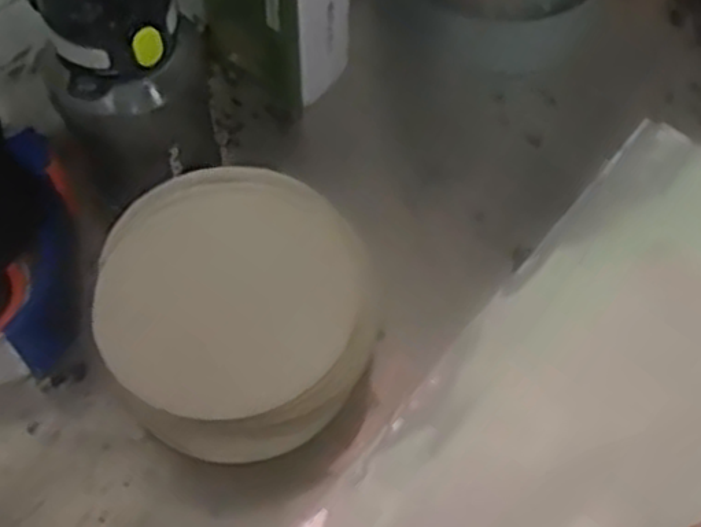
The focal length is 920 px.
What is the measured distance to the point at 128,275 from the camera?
1.729 feet

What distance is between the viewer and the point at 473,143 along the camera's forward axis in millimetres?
701

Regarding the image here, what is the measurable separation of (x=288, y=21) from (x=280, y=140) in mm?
91

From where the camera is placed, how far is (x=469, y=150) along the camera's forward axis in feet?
2.292

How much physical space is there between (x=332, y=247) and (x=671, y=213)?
0.251 m

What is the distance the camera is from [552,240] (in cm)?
62.8

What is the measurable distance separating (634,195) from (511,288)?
11.0 cm

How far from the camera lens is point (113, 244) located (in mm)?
548

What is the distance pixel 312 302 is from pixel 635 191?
0.848ft

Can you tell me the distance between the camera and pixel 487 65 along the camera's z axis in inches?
29.28

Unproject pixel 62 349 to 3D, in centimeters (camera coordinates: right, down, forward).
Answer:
(-18.1, 5.5, 57.8)

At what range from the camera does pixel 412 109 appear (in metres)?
0.729

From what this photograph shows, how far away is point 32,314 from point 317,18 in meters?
0.273

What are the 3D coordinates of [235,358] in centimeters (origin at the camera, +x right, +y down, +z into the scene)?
(-6.2, 5.2, 49.9)

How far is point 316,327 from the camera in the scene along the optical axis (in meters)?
0.504

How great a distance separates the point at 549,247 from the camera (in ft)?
2.047

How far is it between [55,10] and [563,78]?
38.8 cm

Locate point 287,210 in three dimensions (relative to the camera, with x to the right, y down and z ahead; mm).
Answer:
(-36, -29, 531)
